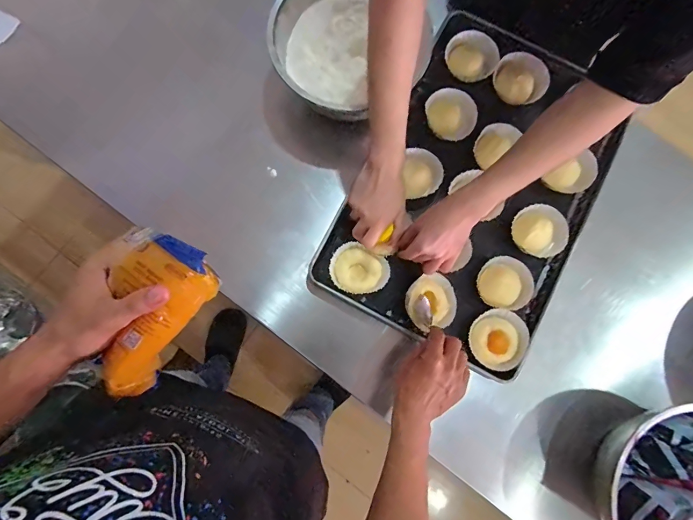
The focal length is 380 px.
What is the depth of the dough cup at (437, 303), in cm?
64.4
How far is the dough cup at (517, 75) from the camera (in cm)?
71.6
